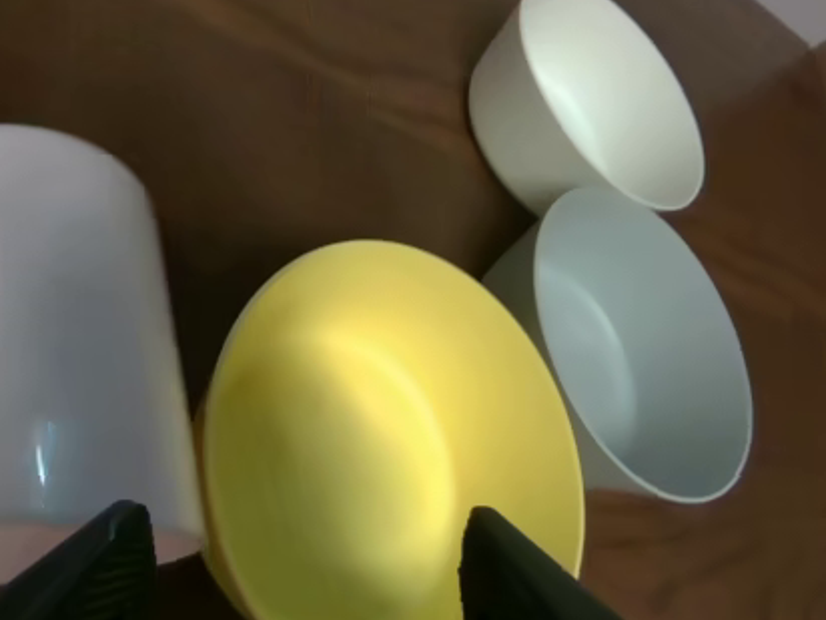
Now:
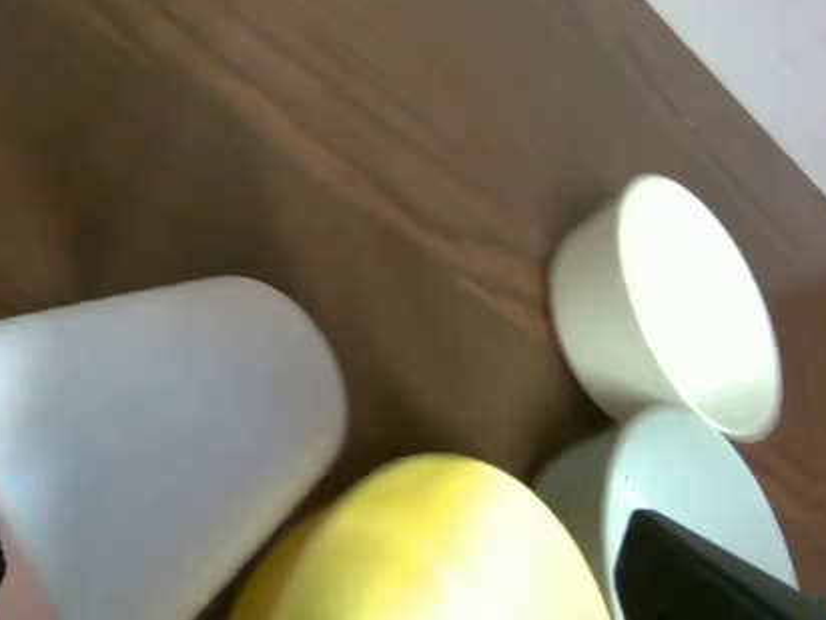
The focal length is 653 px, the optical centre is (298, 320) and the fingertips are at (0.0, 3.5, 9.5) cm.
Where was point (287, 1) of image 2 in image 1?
out of view
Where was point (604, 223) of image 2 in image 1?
[507, 27]
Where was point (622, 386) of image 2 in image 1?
[548, 183]
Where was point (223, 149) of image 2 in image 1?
[112, 12]
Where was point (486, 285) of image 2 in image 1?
[404, 115]
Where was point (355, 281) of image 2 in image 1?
[268, 125]
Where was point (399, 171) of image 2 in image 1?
[298, 13]
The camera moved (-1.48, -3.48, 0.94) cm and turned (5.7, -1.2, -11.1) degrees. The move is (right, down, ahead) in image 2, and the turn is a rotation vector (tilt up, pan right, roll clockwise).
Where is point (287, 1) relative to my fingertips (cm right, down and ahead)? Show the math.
Match in image 1: out of view, so can't triangulate
Estimated depth ≈ 26.4 cm
Right of the camera = (x − centre x) × depth ÷ focal length = (287 − 298) × 26.4 ÷ 653 = -0.4 cm
Down from the camera = (y − centre y) × depth ÷ focal length = (1 − 320) × 26.4 ÷ 653 = -12.9 cm
From the fingertips = (right, down, depth) − fingertips = (-0.4, -12.9, 26.4) − (0.0, 3.5, 9.5) = (-0.4, -16.4, 16.9) cm
Between the fingers? no
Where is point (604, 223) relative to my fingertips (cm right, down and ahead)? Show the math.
Match in image 1: (507, 27)
Lens distortion: small
Without the rotation = (507, 27) rotated by (-5.7, 1.2, 11.1) degrees = (560, 145)
Parallax in y = 145 − 223 = -78 px
Pixels from centre = 145 − 320 = -175 px
Depth = (focal length × move down − pixels from centre × move ahead) ÷ parallax = (653 × (-3.48) − (-175) × 0.94) ÷ (-78) = (-2272.44 − (-164.5)) ÷ (-78) = -2107.94 ÷ (-78) = 27.0 cm
Right of the camera = (x − centre x) × depth ÷ focal length = (604 − 298) × 27.0 ÷ 653 = 12.7 cm
Down from the camera = (y − centre y) × depth ÷ focal length = (223 − 320) × 27.0 ÷ 653 = -4.0 cm
From the fingertips = (right, down, depth) − fingertips = (12.7, -4.0, 27.0) − (0.0, 3.5, 9.5) = (12.7, -7.5, 17.5) cm
Between the fingers? no
